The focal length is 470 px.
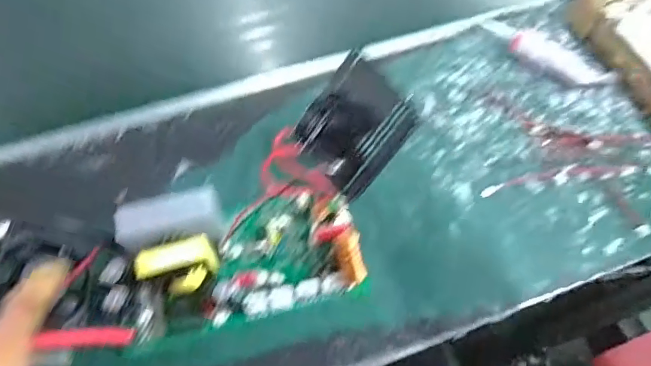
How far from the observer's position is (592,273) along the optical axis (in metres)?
0.380

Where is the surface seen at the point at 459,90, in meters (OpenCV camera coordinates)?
(0.132, -0.092, 0.467)

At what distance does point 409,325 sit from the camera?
1.186 ft

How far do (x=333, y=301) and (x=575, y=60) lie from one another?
0.344 m

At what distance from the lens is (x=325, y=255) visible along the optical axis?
0.377m

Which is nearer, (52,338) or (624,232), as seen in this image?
(52,338)

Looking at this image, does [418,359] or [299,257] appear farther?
[418,359]

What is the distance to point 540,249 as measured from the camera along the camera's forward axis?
1.277 feet

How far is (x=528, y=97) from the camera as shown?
18.11 inches

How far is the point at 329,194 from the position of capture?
1.319 ft

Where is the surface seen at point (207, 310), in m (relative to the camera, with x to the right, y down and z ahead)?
(-0.090, 0.097, 0.360)

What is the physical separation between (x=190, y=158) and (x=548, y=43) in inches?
14.68

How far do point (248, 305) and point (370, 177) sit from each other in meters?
0.137

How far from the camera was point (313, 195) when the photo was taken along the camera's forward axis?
402mm

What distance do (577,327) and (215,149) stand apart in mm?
899

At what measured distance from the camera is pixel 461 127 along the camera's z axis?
0.444 metres

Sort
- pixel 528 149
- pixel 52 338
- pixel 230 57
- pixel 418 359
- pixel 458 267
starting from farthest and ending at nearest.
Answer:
pixel 230 57 → pixel 418 359 → pixel 528 149 → pixel 458 267 → pixel 52 338

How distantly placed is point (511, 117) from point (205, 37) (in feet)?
4.498

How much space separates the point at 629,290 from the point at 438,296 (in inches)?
30.21

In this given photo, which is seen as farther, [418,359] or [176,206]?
[418,359]

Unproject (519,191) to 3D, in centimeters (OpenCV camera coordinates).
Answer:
(16.8, 0.8, 41.2)

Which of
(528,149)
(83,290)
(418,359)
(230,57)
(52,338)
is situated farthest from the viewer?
(230,57)

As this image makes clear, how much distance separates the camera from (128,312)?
355mm
